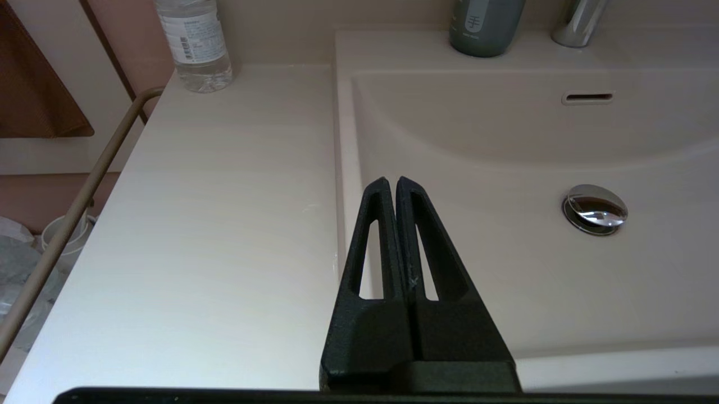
Q1. How far away does the cream sink basin near x=506, y=186 sit from the point where this was shot?
A. 310 mm
B. 469 mm
C. 205 mm
D. 135 mm
A1. B

Q2. From where this photo was taken, how far away is the spot at x=99, y=142?
A. 321 mm
B. 2251 mm
C. 1176 mm
D. 614 mm
A2. D

Q3. Depth of the spot at x=239, y=82 from the viewer?
A. 494 mm
B. 346 mm
A3. A

Q4. Report the depth value at the spot at x=265, y=146.
A. 621 mm
B. 411 mm
A4. B

Q5. Need to know how much deeper the spot at x=260, y=124 is than the spot at x=670, y=380.
A. 223 mm
B. 461 mm
A5. A

Q6. Please report the distance between the lens and the spot at x=45, y=343.
A. 268 mm
B. 152 mm
A6. A

